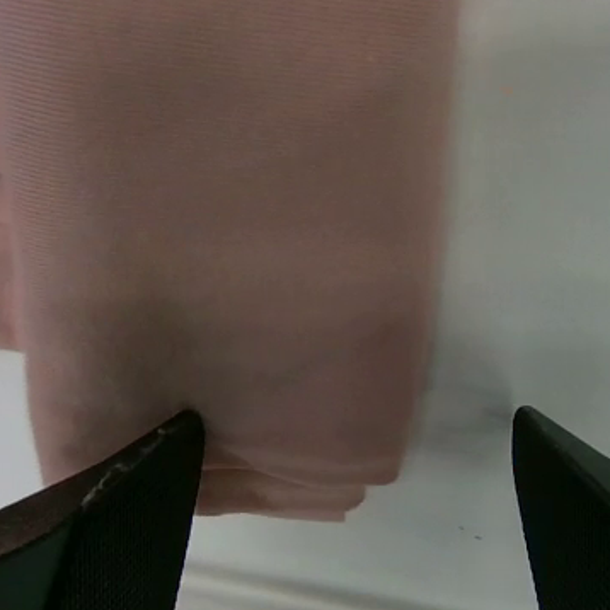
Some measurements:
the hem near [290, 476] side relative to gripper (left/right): Left.
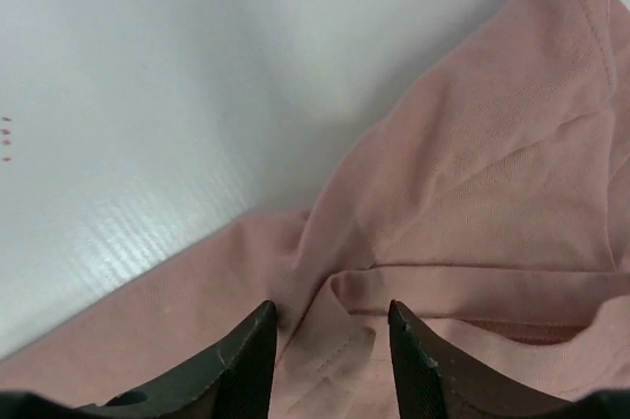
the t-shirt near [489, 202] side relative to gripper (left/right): Right.
